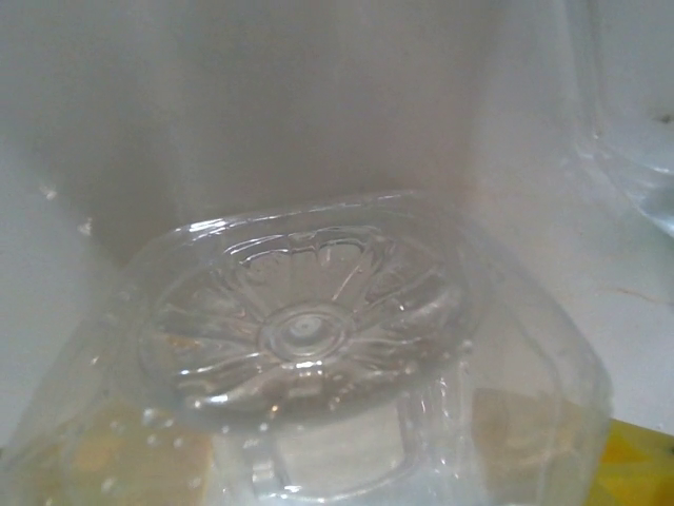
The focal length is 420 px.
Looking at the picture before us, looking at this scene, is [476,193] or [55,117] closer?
[55,117]

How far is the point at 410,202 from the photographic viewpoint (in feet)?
0.280

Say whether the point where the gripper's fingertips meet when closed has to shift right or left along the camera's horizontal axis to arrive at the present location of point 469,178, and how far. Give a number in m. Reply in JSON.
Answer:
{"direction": "right", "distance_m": 0.026}

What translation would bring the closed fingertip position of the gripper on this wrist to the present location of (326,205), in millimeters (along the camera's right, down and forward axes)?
(-4, -44, -12)

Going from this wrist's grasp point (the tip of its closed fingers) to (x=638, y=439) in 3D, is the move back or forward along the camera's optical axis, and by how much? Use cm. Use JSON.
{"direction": "back", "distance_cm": 2.8}

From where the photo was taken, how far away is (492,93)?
0.257 ft

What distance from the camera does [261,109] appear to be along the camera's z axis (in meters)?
0.072

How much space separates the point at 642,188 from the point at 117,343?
0.400ft

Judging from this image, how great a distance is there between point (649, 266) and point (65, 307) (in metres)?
0.137

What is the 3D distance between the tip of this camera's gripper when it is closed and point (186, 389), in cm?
3.6

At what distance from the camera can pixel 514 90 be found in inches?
3.10

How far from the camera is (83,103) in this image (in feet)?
0.215

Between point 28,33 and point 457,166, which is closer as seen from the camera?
point 28,33

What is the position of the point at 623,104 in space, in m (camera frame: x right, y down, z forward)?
(0.059, -0.031, 0.085)

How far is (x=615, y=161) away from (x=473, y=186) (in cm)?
3.4

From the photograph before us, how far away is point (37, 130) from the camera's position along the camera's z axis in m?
0.066

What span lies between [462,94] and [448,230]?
0.028 metres

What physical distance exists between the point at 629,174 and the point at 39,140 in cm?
11.8

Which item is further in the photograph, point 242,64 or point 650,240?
point 650,240

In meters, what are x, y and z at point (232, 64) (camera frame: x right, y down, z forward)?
(-0.017, -0.031, 0.067)

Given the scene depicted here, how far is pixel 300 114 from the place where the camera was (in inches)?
2.89

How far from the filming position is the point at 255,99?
0.071 m

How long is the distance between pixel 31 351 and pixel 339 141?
0.075 metres

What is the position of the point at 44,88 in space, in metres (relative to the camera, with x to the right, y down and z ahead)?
(-0.046, -0.026, 0.064)

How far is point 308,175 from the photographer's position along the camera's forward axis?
0.078 metres
